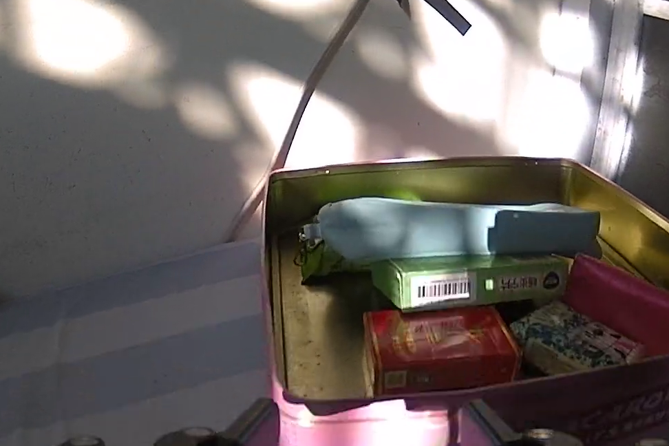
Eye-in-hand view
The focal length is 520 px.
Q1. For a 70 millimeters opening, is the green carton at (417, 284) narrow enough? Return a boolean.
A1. true

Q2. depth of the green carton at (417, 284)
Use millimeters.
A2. 317 millimeters

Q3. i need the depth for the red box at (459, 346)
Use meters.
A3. 0.288 meters

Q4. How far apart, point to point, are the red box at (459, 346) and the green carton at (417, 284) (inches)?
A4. 2.0 inches

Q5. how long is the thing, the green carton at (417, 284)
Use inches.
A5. 5.3 inches

